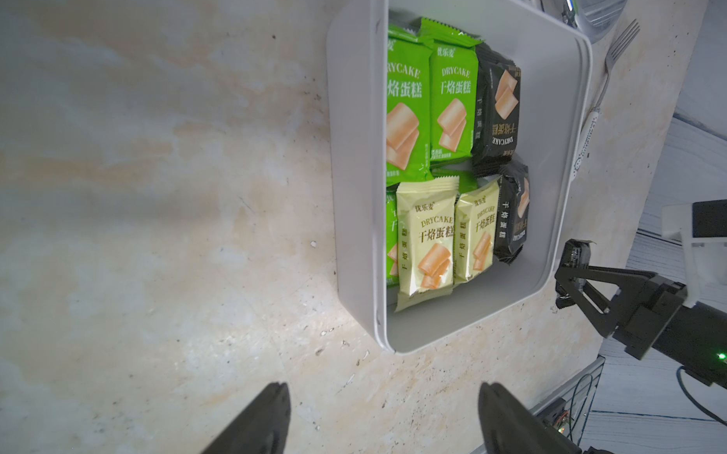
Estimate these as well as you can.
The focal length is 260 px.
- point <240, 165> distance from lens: 14cm
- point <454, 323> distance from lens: 18cm
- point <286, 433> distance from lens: 9cm
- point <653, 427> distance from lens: 52cm
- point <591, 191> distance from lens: 36cm
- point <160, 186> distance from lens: 13cm
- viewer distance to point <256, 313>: 16cm
